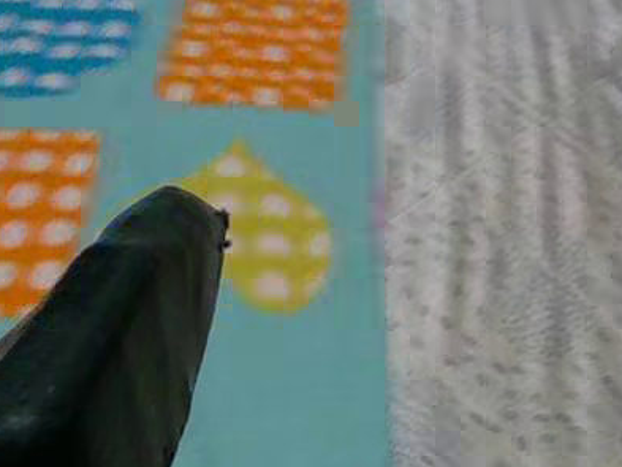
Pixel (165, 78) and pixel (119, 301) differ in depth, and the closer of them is pixel (119, 301).
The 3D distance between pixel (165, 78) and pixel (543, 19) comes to 31.8cm.
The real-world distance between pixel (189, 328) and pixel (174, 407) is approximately 1.0cm.
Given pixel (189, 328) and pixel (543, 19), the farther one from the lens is pixel (543, 19).
